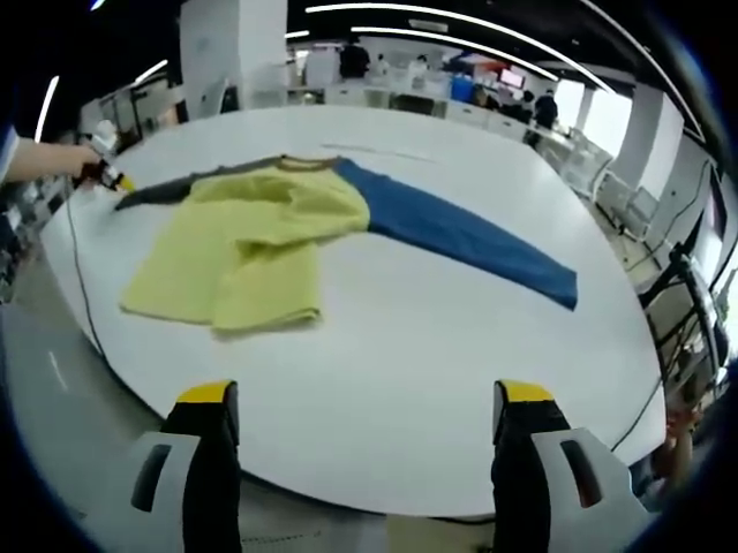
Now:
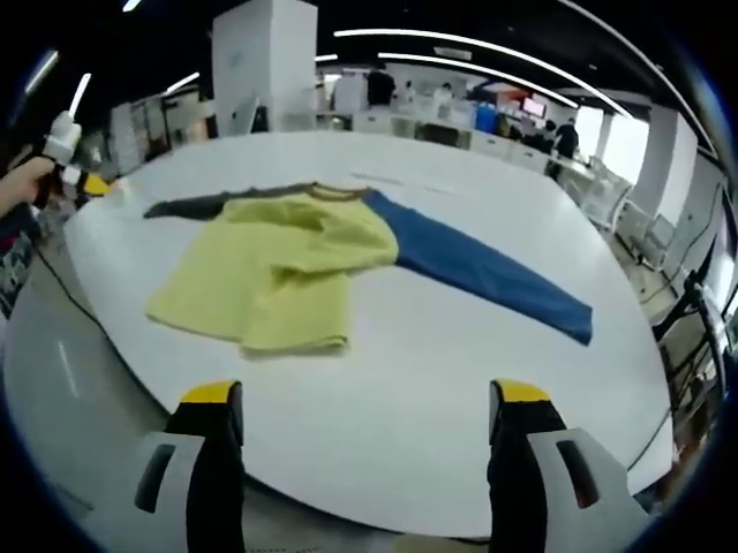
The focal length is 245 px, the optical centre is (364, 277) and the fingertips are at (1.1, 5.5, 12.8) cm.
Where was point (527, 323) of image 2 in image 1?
[508, 287]
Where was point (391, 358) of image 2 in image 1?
[366, 329]
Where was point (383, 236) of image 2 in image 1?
[354, 203]
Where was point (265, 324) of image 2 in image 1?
[235, 302]
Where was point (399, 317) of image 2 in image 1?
[373, 285]
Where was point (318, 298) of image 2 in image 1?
[288, 271]
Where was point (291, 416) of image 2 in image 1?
[267, 398]
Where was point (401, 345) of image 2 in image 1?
[377, 314]
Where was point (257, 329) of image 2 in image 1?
[227, 308]
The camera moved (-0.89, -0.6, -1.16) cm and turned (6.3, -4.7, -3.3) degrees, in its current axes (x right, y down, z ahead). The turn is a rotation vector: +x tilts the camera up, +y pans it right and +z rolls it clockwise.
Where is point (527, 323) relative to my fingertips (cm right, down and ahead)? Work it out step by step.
In image 1: (508, 287)
Lens distortion: too large to triangulate
Depth by eye ≈ 24.2 cm
Right of the camera ≈ 19.4 cm
Down from the camera ≈ 5.5 cm
Offset = (right, down, depth) - fingertips = (19.4, 5.5, 24.2) - (1.1, 5.5, 12.8) = (18.3, 0.0, 11.4) cm
Is that point where the fingertips would close? no
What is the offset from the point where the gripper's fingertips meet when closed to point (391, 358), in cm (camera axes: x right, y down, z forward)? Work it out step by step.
In image 1: (366, 329)
Lens distortion: small
With the camera's turn undone = (366, 329) rotated by (-6.3, 4.7, 3.3) degrees = (383, 359)
Disparity in x = 383 - 391 = -8 px, too small to triangulate
Depth by eye ≈ 21.2 cm
Right of the camera ≈ 2.4 cm
Down from the camera ≈ 7.4 cm
Offset = (right, down, depth) - fingertips = (2.4, 7.4, 21.2) - (1.1, 5.5, 12.8) = (1.3, 1.9, 8.4) cm
Is that point where the fingertips would close? no
